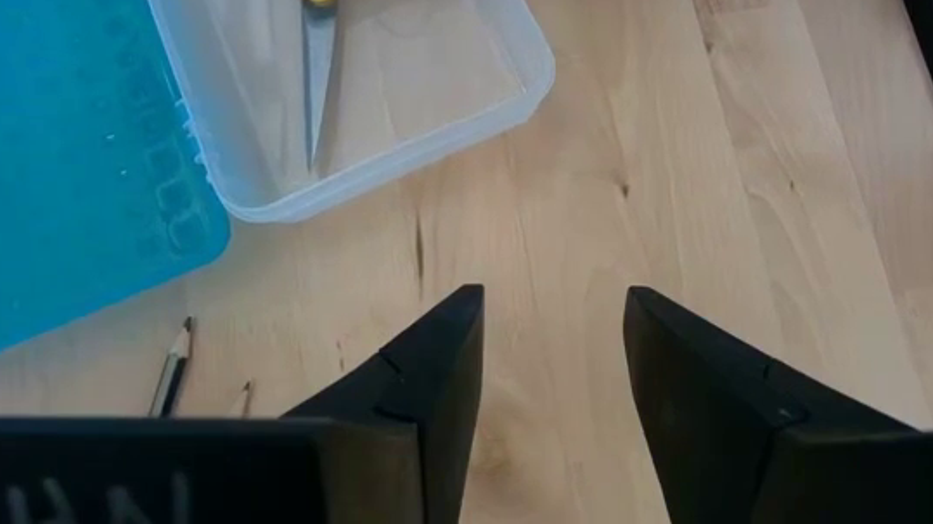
- In a left-to-right scan of the image, is the blue lid near (87, 215) met before or after the midpoint?
= before
- Ranking the objects by how close they appear to the image's bottom edge, closest first, does the blue lid near (87, 215) rank above the pencil near (167, 391)?
= no
- Of two statements, 'the blue lid near (87, 215) is left of the centre' and 'the blue lid near (87, 215) is right of the centre', which is false, the first or the second?
= the second
